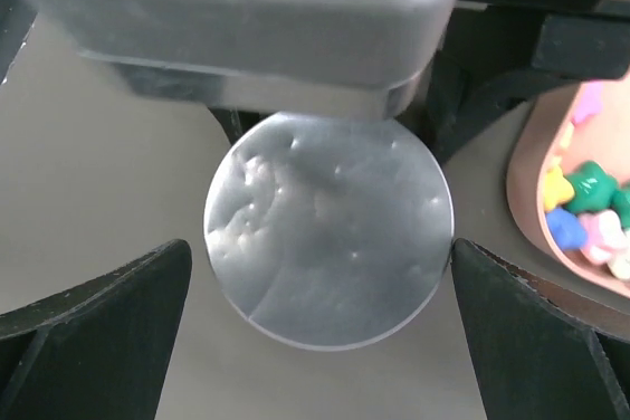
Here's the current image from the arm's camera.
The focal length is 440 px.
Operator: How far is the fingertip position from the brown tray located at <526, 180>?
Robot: 0.091 m.
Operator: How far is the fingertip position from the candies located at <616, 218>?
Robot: 0.135 m.
